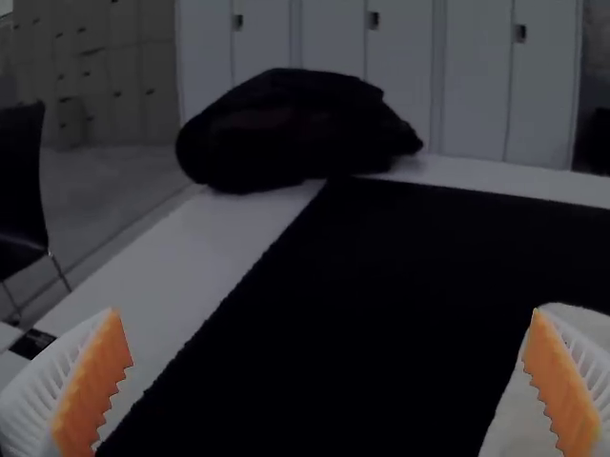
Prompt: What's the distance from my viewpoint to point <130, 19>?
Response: 367.9 cm

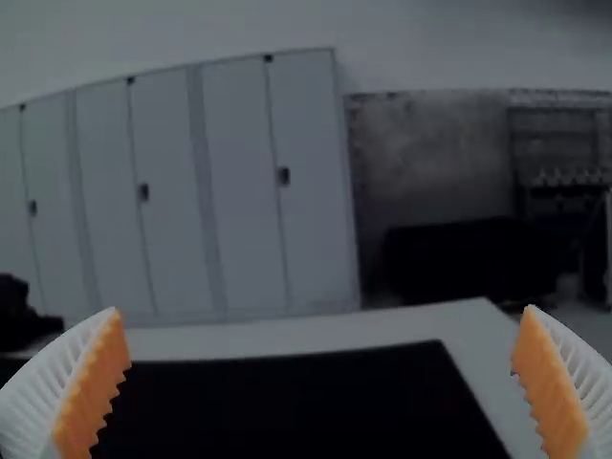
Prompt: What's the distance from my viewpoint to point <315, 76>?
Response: 339.0 cm

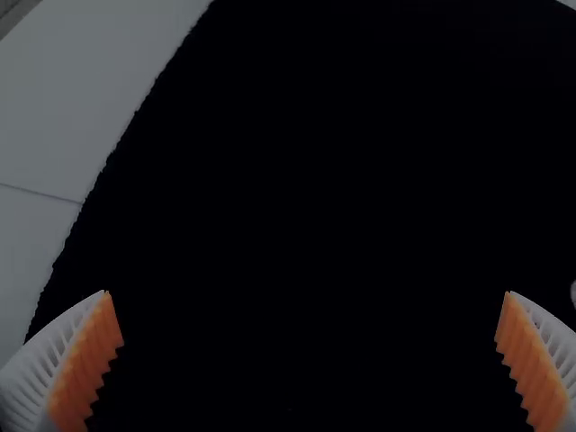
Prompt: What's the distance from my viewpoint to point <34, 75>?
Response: 32.0 cm

